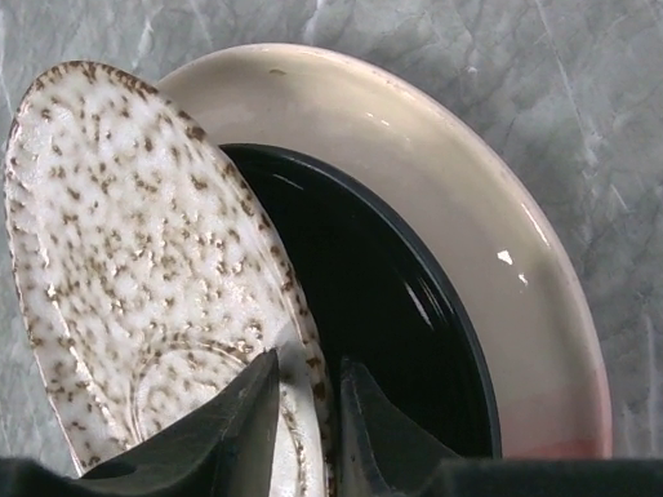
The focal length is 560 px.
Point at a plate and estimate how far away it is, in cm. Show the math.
Pixel: (293, 97)
Edges: (256, 46), (610, 421)
Span in the image = √((610 − 256)² + (421 − 46)²) = 516 px
Real span ≈ 13.1 cm
Depth = focal length × real span / span in the image = 560 × 13.1 / 516 = 14.2 cm
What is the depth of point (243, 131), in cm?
17.0
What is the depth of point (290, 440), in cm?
15.0
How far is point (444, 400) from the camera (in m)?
0.124
